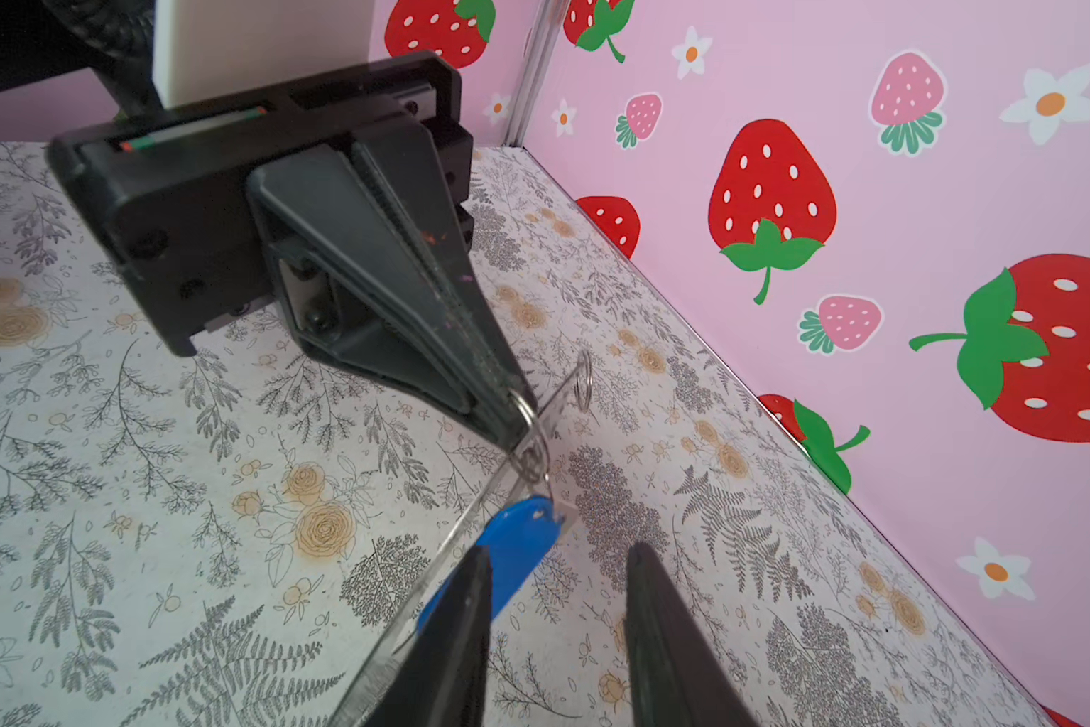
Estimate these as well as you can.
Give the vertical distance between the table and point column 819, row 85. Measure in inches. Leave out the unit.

12.8

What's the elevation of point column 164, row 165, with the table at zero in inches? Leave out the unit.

12.6

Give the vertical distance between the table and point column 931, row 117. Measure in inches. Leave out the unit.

13.9

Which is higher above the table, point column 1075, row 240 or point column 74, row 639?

point column 1075, row 240

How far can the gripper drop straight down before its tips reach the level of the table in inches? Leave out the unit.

11.7

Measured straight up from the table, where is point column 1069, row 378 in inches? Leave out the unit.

9.4

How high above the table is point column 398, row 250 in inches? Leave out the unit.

12.5

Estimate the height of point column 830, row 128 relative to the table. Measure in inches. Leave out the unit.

11.7

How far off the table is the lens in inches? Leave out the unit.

15.4

